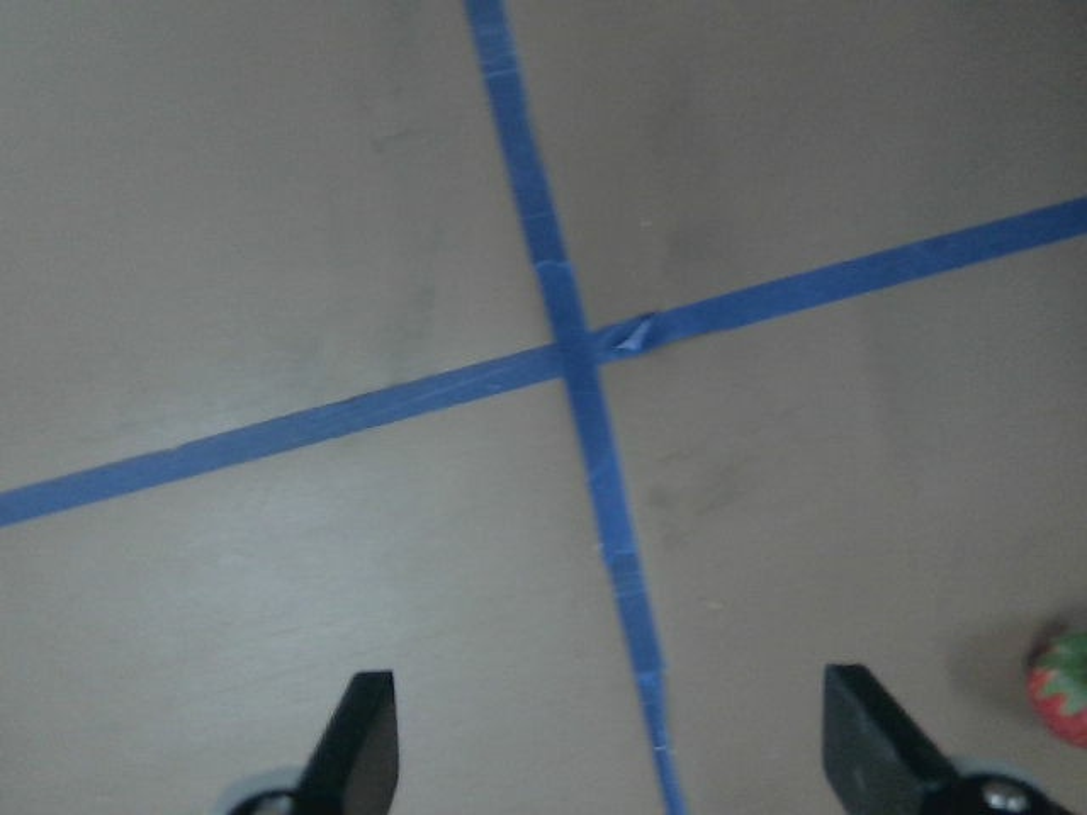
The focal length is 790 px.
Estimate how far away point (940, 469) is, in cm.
22.8
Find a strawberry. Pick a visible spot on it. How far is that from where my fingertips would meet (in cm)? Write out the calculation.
Where the fingertips would meet: pixel (605, 694), depth ≈ 16.0 cm
Strawberry: pixel (1058, 669), depth ≈ 22.4 cm
Ahead = object depth - fingertip depth = 22.4 - 16.0 = 6.4 cm
Right of the fingertips ≈ 13.5 cm
Down from the fingertips ≈ 1.7 cm
Distance = sqrt(ahead^2 + right^2 + down^2) = sqrt(6.4^2 + 13.5^2 + 1.7^2) = 15.0 cm
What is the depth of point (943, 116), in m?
0.209
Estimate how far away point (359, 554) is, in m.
0.234
